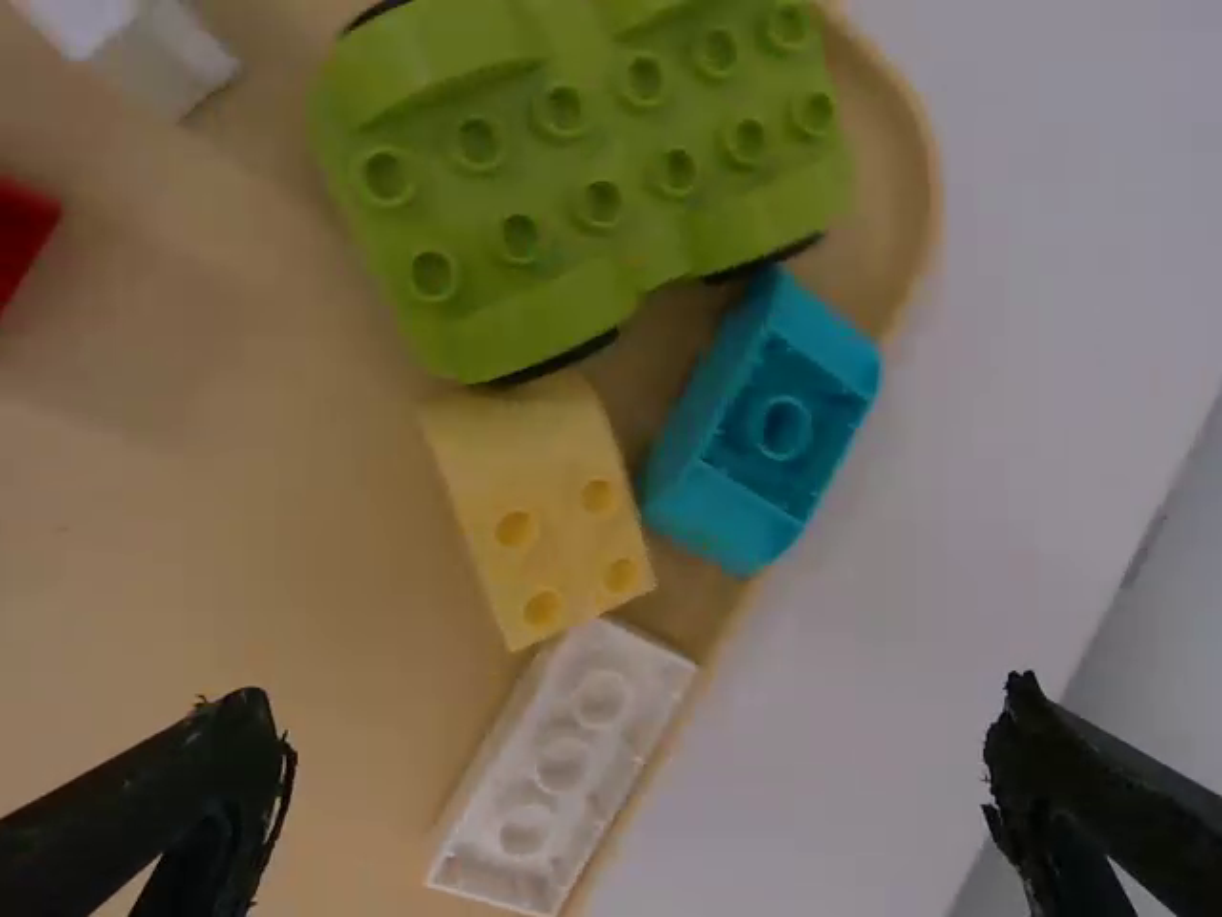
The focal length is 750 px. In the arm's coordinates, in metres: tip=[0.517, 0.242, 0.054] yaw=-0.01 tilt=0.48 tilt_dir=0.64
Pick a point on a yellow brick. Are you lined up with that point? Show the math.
Yellow brick: at (527, 453)
Spot straight below the gripper: (531, 610)
Gap right in the picture ≈ 0.002 m
Gap up in the picture ≈ 0.028 m
Picture right, in the arm's axes = (cos(yaw), sin(yaw)) = (cos(-0.01), sin(-0.01)) = (1.000, -0.010)
Picture up, in the arm's axes = (-sin(yaw), cos(yaw)) = (0.010, 1.000)
Move = gap right × picture right + gap up × picture up = 0.002 × (1.000, -0.010) + 0.028 × (0.010, 1.000) = (0.002, 0.028) m
New position = tip + move = (0.517, 0.242) + (0.002, 0.028) = (0.519, 0.270) m
Length of the move = √(0.002² + 0.028²) = 0.028 m
Lined up (within 0.02 m)? 0.028 ≥ 0.02, so no
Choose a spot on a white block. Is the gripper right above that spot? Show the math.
White block: at (554, 772)
Spot straight below the gripper: (531, 610)
Gap right in the picture ≈ 0.006 m
Gap up in the picture ≈ -0.041 m
Picture right, in the arm's axes = (cos(yaw), sin(yaw)) = (cos(-0.01), sin(-0.01)) = (1.000, -0.010)
Picture up, in the arm's axes = (-sin(yaw), cos(yaw)) = (0.010, 1.000)
Move = gap right × picture right + gap up × picture up = 0.006 × (1.000, -0.010) + (-0.041) × (0.010, 1.000) = (0.006, -0.041) m
New position = tip + move = (0.517, 0.242) + (0.006, -0.041) = (0.523, 0.201) m
Length of the move = √(0.006² + (-0.041)²) = 0.041 m
Lined up (within 0.02 m)? 0.041 ≥ 0.02, so no
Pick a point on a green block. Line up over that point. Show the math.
Green block: at (537, 161)
Spot straight below the gripper: (531, 610)
Gap right in the picture ≈ 0.004 m
Gap up in the picture ≈ 0.079 m
Picture right, in the arm's axes = (cos(yaw), sin(yaw)) = (cos(-0.01), sin(-0.01)) = (1.000, -0.010)
Picture up, in the arm's axes = (-sin(yaw), cos(yaw)) = (0.010, 1.000)
Move = gap right × picture right + gap up × picture up = 0.004 × (1.000, -0.010) + 0.079 × (0.010, 1.000) = (0.005, 0.079) m
New position = tip + move = (0.517, 0.242) + (0.005, 0.079) = (0.522, 0.321) m
Length of the move = √(0.005² + 0.079²) = 0.079 m
Lined up before moving (within 0.02 m)? 0.079 ≥ 0.02, so no
